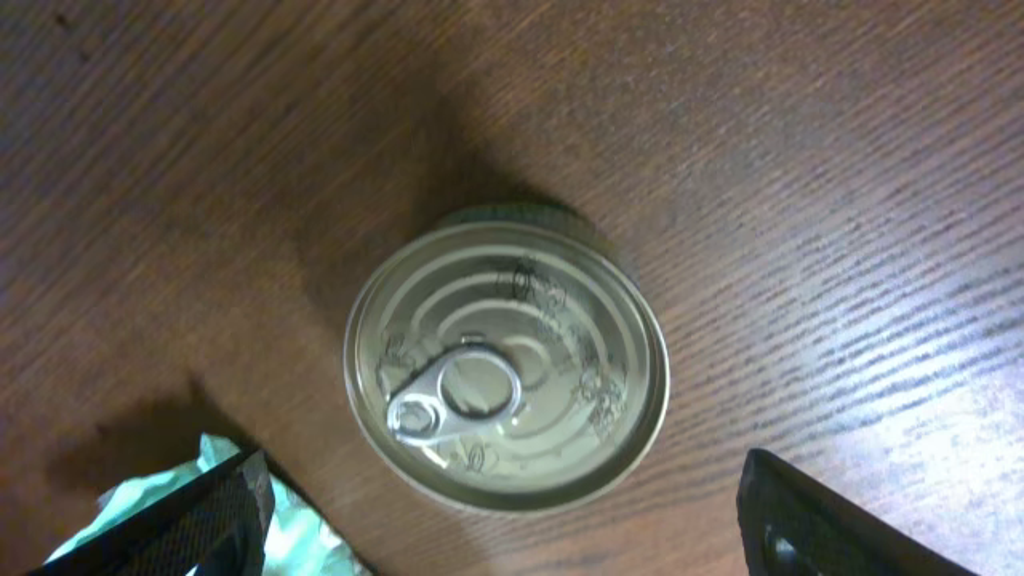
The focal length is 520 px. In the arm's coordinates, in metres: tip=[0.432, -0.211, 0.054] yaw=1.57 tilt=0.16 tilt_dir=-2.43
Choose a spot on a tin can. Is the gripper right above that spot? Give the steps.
Tin can: pixel (506, 354)
Spot straight below the gripper: (520, 397)
Offset right in the image ≈ -0.004 m
Offset up in the image ≈ 0.011 m
Image right, in the arm's axes = (cos(yaw), sin(yaw)) = (cos(1.57), sin(1.57)) = (0.001, 1.000)
Image up, in the arm's axes = (-sin(yaw), cos(yaw)) = (-1.000, 0.001)
Move = offset right * image right + offset up * image up = -0.004 * (0.001, 1.000) + 0.011 * (-1.000, 0.001) = (-0.011, -0.004) m
Goal = tip + move = (0.432, -0.211) + (-0.011, -0.004) = (0.421, -0.215) m
Distance to move = sqrt((-0.011)^2 + (-0.004)^2) = 0.012 m
Lined up (within 0.02 m)? 0.012 < 0.02, so yes
